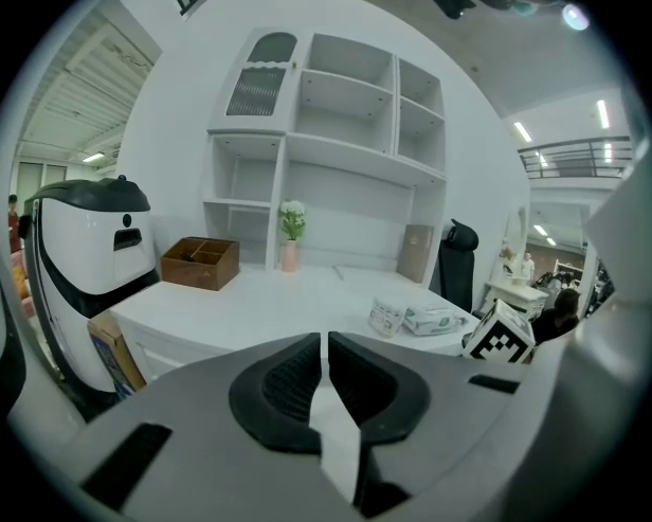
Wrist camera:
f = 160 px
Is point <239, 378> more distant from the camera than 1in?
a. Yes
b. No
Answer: a
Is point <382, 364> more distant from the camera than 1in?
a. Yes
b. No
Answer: a
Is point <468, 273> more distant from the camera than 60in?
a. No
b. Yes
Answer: a
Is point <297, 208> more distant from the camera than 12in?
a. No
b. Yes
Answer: b
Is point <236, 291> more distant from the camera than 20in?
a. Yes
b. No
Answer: b
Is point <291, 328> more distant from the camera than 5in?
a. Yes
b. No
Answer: a
